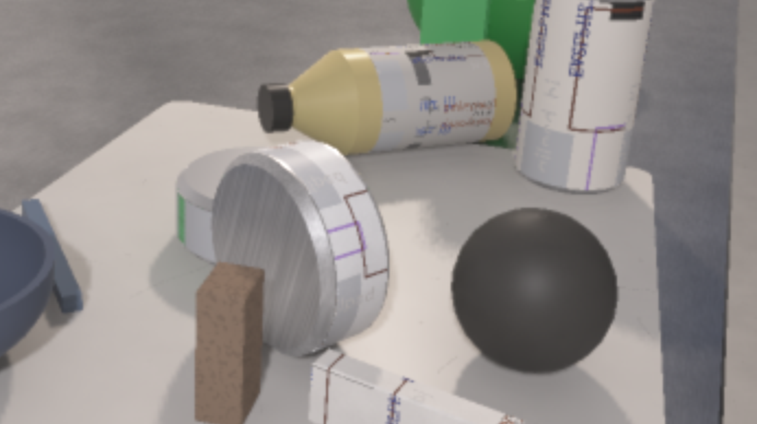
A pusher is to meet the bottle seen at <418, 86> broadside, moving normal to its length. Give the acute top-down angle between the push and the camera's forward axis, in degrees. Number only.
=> 25
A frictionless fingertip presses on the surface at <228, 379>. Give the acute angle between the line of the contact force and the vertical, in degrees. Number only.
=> 90
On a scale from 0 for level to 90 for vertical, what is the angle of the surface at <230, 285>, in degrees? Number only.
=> 2
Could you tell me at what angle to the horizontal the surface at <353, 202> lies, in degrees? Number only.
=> 43
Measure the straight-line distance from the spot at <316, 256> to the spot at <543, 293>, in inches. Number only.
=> 3.4
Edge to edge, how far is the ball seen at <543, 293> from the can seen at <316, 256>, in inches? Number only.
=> 1.1
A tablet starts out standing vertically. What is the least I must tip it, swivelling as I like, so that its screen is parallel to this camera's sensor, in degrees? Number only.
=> 25
